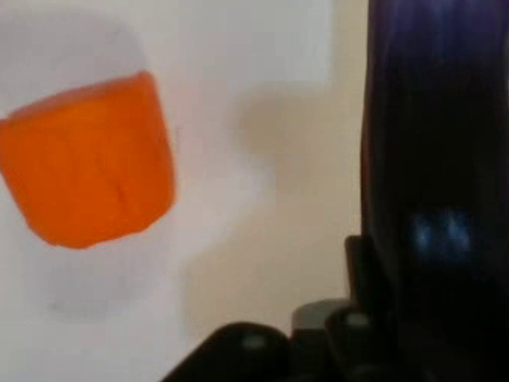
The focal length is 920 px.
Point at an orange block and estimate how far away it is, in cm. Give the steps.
Location: (84, 163)
Opposite edges: (10, 189), (166, 142)
Apparent span = sqrt((166 - 10)**2 + (189 - 142)**2) = 163 px
True span ~ 5.6 cm
Depth = focal length * true span / apparent span = 920 * 5.6 / 163 = 31.6 cm
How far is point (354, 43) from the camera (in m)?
0.330
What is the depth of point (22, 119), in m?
0.302
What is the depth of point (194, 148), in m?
0.345
